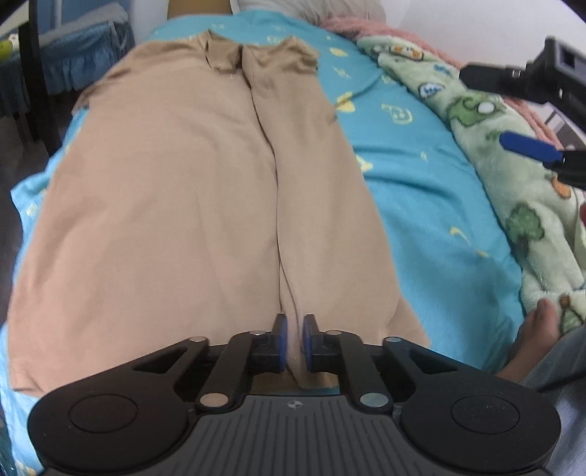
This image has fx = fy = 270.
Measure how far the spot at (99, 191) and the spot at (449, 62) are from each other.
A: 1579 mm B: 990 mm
B
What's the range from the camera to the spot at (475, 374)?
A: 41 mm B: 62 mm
B
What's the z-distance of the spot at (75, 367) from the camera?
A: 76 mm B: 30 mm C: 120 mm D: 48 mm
C
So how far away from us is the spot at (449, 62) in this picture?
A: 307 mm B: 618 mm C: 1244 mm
B
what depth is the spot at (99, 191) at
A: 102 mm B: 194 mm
B
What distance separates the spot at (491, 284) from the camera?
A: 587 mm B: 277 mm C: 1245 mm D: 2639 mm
B
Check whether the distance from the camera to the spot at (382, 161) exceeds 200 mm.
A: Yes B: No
A
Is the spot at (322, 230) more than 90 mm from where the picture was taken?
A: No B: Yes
B
